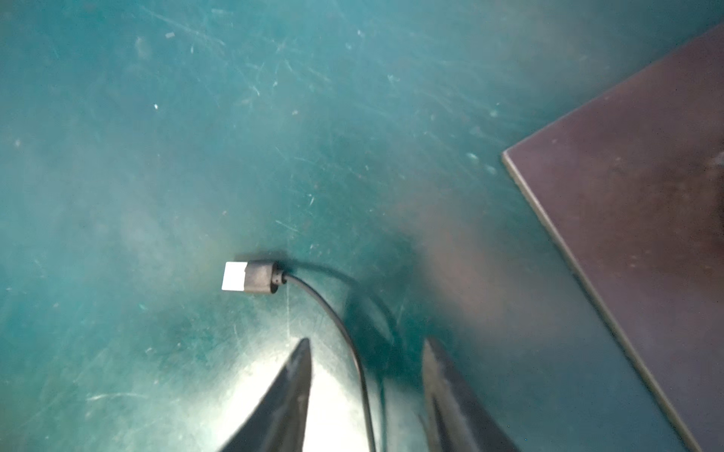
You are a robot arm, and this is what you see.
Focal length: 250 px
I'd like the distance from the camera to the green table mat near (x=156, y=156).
~14 centimeters
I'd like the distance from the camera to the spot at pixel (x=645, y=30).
~11 centimeters
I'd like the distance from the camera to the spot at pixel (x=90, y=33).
~17 centimeters
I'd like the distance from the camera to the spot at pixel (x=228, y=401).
~12 centimeters
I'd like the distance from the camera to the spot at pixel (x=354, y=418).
~11 centimeters
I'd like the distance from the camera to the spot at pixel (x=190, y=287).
~13 centimeters
